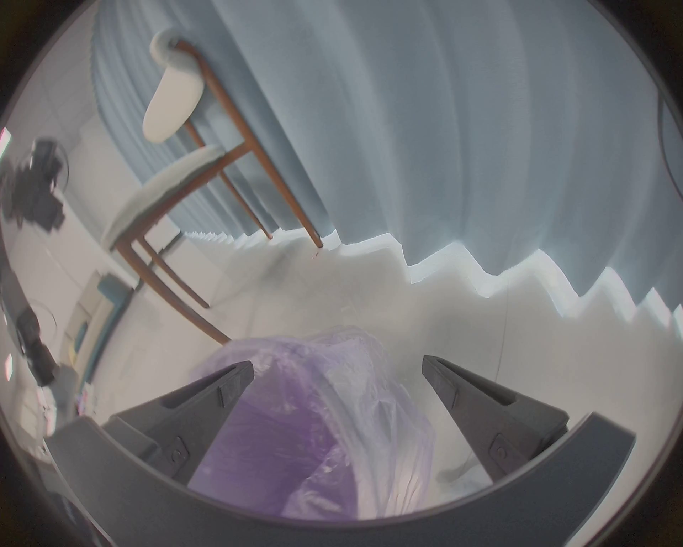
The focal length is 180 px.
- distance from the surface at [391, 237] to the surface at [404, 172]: 273 millimetres
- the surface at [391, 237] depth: 522 millimetres
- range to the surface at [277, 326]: 481 millimetres
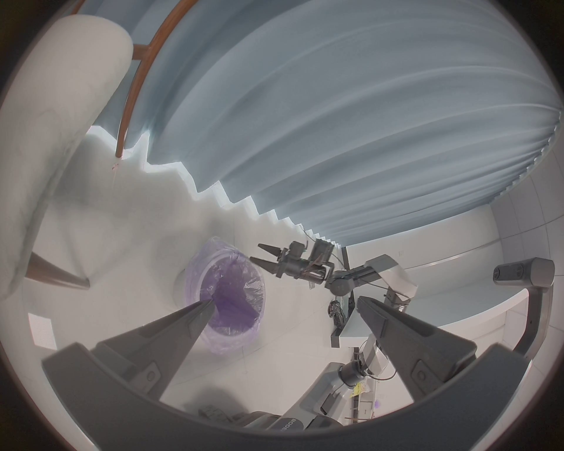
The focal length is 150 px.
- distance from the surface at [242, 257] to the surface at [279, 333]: 652 millimetres
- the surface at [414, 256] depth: 1953 millimetres
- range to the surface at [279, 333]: 770 millimetres
